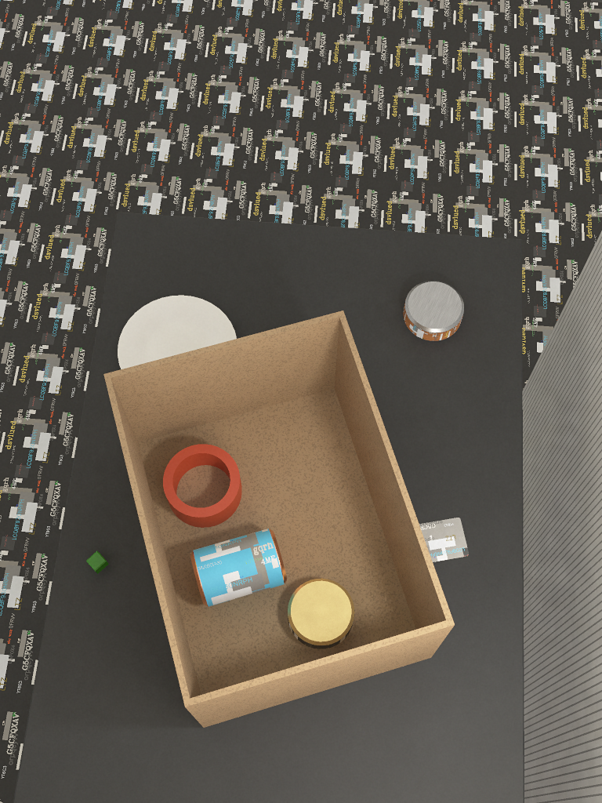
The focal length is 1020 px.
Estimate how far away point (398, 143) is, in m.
2.63
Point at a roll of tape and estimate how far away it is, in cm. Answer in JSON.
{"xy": [194, 460], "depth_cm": 138.2}
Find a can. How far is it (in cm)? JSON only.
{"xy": [433, 310], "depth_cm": 146.4}
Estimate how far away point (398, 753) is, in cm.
126.2
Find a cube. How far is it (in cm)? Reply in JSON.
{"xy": [97, 562], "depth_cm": 133.7}
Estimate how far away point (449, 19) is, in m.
2.79
